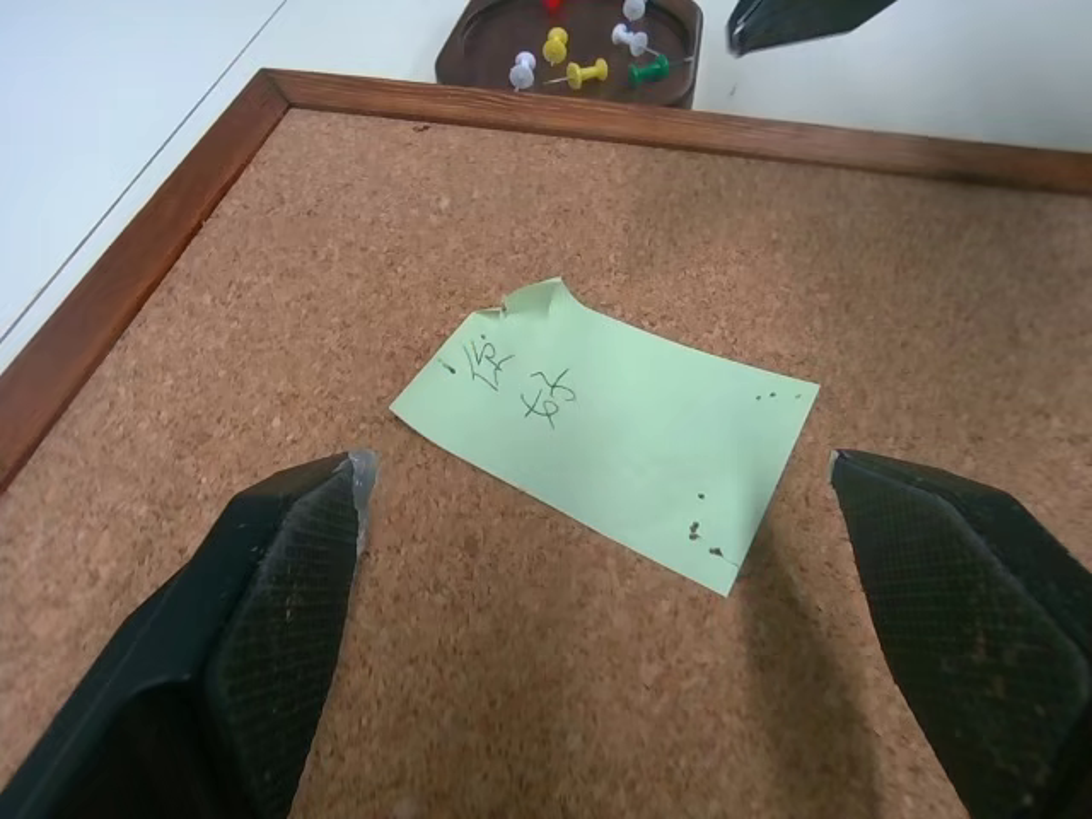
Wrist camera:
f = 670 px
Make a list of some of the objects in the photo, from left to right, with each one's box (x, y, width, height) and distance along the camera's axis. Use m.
- framed cork board: [0, 72, 1092, 747], 0.160 m
- green paper note: [392, 278, 427, 316], 0.134 m
- white push pin: [508, 51, 28, 39], 0.217 m
- yellow push pin: [543, 27, 25, 38], 0.223 m
- yellow push pin: [566, 58, 41, 32], 0.215 m
- white push pin: [611, 22, 48, 36], 0.227 m
- green push pin: [628, 55, 43, 32], 0.216 m

